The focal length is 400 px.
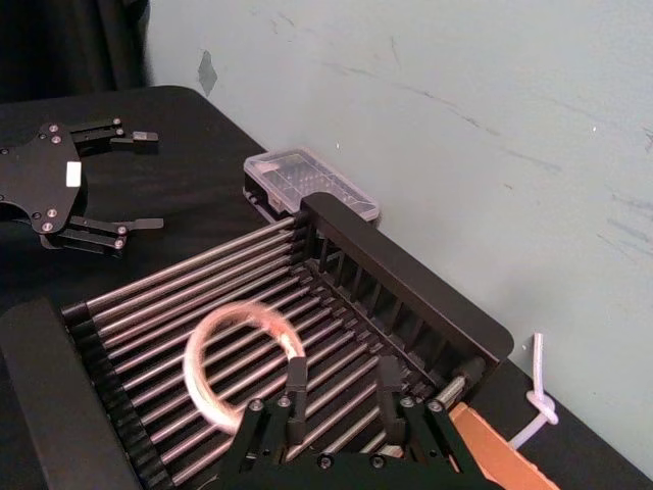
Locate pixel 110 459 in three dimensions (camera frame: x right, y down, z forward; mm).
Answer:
(-105, 101, 192)

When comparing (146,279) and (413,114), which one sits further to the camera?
(413,114)

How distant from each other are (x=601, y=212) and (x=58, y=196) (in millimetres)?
371

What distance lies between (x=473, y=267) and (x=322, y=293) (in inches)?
5.72

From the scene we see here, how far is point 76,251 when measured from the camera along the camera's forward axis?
16.07 inches

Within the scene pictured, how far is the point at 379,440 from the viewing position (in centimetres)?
29.4

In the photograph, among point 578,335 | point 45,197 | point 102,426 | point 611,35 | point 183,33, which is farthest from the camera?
point 183,33

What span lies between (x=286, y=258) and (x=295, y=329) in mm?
76

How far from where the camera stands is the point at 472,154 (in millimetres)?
341

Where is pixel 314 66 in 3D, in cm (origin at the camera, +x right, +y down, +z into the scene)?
(-1.7, -21.5, 46.6)

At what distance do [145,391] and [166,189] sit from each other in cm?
28.5

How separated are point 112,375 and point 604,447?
387 millimetres

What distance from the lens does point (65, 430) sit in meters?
0.199

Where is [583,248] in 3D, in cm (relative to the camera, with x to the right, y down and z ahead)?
(18.8, -0.2, 29.5)

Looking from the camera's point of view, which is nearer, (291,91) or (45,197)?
(45,197)

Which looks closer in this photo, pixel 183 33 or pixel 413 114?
pixel 413 114

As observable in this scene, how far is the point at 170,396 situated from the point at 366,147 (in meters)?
0.309

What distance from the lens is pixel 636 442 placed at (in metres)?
0.312

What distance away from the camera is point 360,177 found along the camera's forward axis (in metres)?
0.466

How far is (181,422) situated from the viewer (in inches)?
10.95

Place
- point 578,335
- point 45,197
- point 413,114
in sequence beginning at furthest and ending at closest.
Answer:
point 413,114, point 578,335, point 45,197

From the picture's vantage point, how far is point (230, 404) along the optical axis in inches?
11.74

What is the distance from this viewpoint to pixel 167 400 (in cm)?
29.9
